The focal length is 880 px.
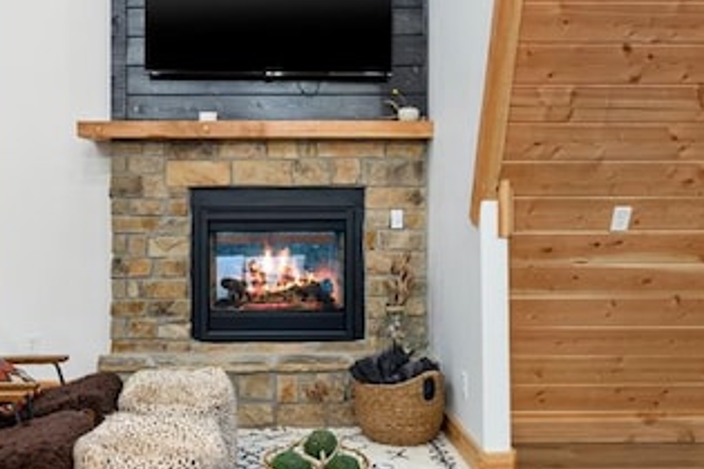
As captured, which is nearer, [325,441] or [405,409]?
[325,441]

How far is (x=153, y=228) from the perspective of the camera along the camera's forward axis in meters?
4.83

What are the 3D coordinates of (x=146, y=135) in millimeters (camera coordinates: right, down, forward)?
(-1115, -538, 4672)

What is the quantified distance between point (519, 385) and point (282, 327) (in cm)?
134

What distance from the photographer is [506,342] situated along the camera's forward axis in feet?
12.6

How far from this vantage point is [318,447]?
228 centimetres

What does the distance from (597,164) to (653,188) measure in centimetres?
29

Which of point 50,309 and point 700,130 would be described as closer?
point 700,130

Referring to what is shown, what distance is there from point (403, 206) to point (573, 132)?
160 centimetres

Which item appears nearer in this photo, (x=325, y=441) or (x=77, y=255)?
(x=325, y=441)

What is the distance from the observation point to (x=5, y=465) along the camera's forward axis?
2711 mm

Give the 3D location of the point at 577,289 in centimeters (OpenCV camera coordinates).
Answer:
(98, 24, 401)

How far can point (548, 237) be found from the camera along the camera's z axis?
3.87 meters

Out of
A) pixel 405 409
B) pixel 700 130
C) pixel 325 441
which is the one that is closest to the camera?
pixel 325 441

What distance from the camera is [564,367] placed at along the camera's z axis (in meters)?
4.27

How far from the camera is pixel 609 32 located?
3200mm

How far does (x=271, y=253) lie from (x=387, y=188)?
75 centimetres

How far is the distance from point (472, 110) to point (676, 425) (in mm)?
1919

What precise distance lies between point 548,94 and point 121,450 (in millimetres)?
1992

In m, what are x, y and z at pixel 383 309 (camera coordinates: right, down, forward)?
(0.16, 0.42, 4.97)

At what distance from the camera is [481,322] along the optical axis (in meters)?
3.85

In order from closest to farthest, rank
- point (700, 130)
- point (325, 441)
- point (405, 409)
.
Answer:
point (325, 441) < point (700, 130) < point (405, 409)

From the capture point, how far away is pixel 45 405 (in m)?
3.56
